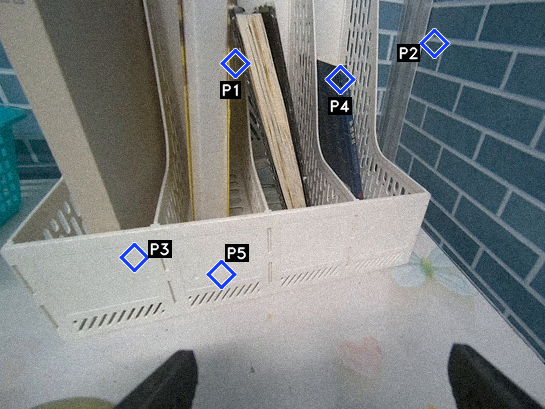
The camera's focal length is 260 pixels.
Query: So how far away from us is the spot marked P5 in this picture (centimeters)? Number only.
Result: 24
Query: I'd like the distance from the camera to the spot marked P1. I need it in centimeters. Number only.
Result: 25
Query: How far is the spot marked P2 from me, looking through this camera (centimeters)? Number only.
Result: 38
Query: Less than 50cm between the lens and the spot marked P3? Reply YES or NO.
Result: YES
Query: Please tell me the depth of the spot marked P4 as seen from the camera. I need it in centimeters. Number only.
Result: 26
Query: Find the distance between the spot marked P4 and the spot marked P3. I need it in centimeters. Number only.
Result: 24
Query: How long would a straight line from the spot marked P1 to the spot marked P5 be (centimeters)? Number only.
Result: 18
